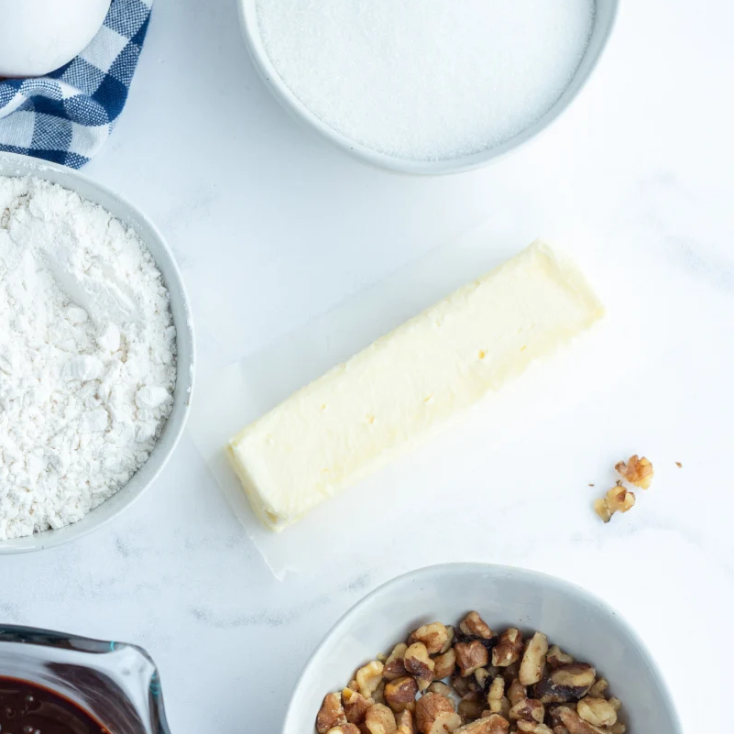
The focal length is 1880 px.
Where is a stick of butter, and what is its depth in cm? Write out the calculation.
Position in the image: (409, 382)
Edges: (246, 487), (580, 273)
Size in pixels = √((580 − 246)² + (487 − 273)²) = 397 px
Physical size ≈ 11.9 cm
Depth = focal length × physical size / size in pixels = 1880 × 11.9 / 397 = 56.4 cm
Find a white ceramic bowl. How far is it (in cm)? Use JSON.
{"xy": [580, 641], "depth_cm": 56.3}
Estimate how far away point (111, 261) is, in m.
0.543
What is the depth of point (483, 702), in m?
0.567
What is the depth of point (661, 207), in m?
0.598
